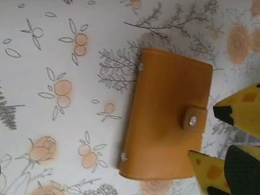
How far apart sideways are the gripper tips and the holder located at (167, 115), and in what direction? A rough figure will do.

47 mm right.

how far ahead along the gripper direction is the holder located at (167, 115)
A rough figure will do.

Close to 91 mm.

